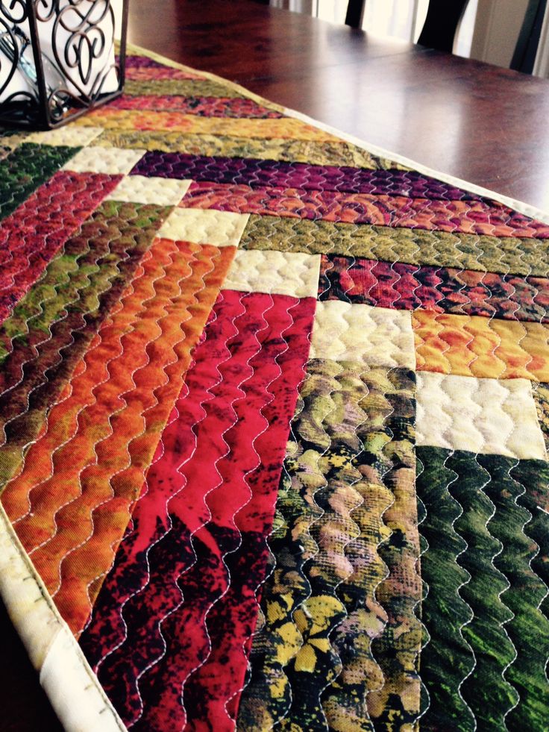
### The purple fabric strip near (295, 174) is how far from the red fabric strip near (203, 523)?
0.372 m

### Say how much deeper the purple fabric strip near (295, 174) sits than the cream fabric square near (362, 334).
0.182 m

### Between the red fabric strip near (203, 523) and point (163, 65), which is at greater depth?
point (163, 65)

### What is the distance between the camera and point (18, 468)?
0.482 m

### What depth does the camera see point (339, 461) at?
0.492 m

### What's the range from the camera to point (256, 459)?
0.490 m

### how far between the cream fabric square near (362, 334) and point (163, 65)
0.518 m

